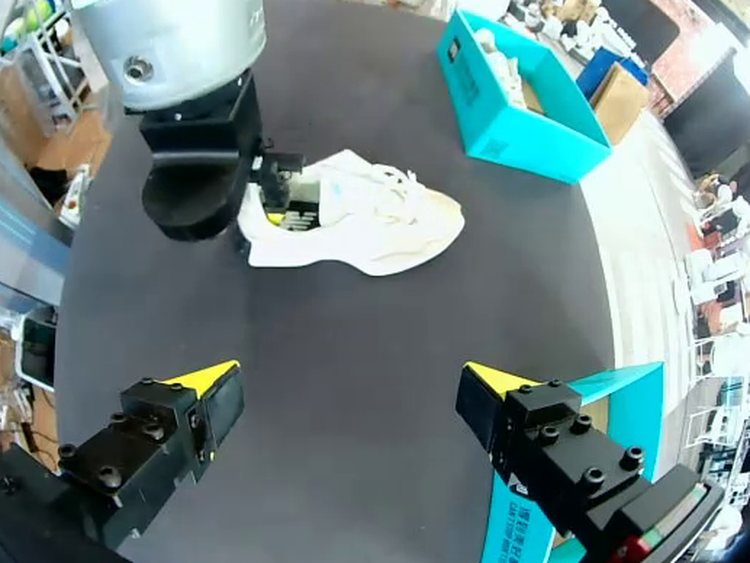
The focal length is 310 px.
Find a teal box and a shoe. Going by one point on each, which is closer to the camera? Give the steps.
Teal box: at (559, 145), depth ≈ 43.5 cm
Shoe: at (366, 215), depth ≈ 30.9 cm
Compare the depths: 30.9 < 43.5
Answer: shoe
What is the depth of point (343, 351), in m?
0.356
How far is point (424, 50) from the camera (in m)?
0.610
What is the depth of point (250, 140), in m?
0.193
